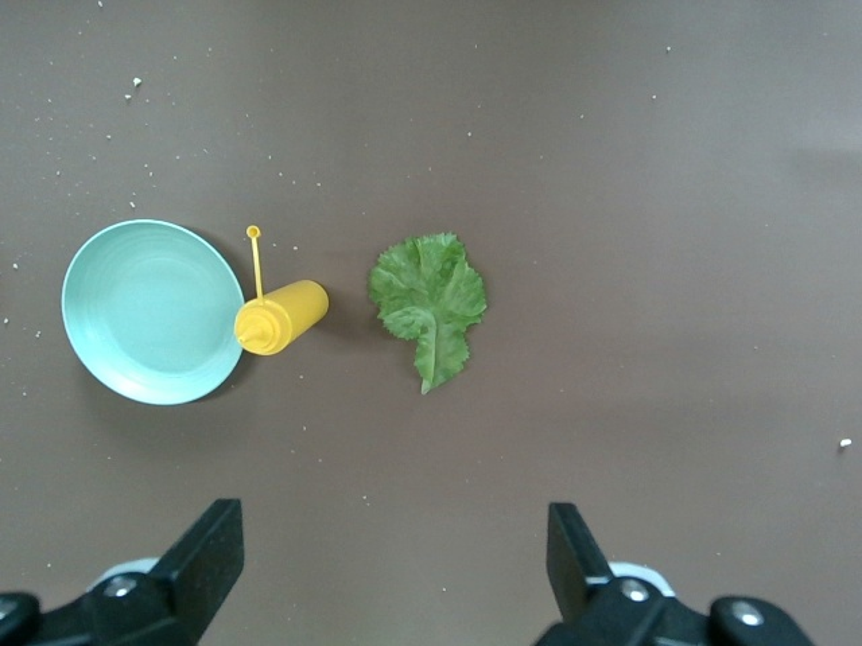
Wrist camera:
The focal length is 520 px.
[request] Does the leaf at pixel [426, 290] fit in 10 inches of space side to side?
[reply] yes
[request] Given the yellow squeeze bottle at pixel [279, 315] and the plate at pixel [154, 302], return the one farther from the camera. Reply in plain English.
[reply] The plate is the more distant one.
